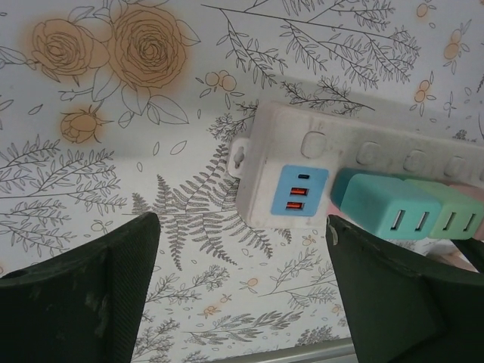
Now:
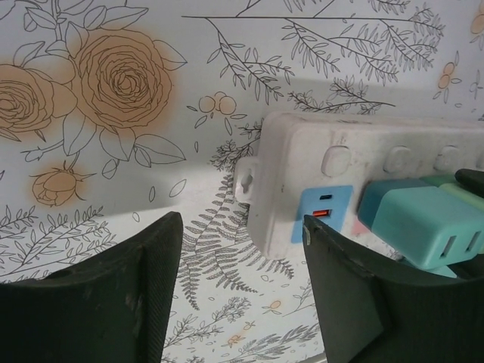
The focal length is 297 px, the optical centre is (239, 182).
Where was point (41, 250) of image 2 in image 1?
[56, 180]
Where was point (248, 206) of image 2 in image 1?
[238, 180]
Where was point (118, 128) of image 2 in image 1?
[137, 86]
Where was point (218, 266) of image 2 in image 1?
[204, 230]
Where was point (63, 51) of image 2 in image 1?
[106, 17]
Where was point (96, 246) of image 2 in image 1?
[102, 187]
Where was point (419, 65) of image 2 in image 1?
[397, 77]
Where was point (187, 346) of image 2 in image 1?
[166, 307]
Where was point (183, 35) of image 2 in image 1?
[200, 20]
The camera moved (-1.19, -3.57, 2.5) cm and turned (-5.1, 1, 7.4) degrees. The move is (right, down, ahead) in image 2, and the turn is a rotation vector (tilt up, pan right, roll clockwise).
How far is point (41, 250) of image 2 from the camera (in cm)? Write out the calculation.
In image 1: (56, 180)
Lens distortion: small
Corrected for the turn = (56, 180) rotated by (5.1, -1, -7.4) degrees = (48, 178)
Parallax in y = 178 - 250 = -72 px
Pixels from centre = 178 - 182 = -4 px
Depth = (focal length · move down - pixels from centre · move ahead) / parallax = (297 · (-3.57) - (-4) · 2.5) / (-72) = (-1060.29 - (-10)) / (-72) = -1050.29 / (-72) = 14.6 cm
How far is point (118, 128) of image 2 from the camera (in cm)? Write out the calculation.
In image 1: (137, 86)
Lens distortion: small
Corrected for the turn = (137, 86) rotated by (5.1, -1, -7.4) degrees = (114, 70)
Parallax in y = 70 - 128 = -58 px
Pixels from centre = 70 - 182 = -112 px
Depth = (focal length · move down - pixels from centre · move ahead) / parallax = (297 · (-3.57) - (-112) · 2.5) / (-58) = (-1060.29 - (-280)) / (-58) = -780.29 / (-58) = 13.5 cm
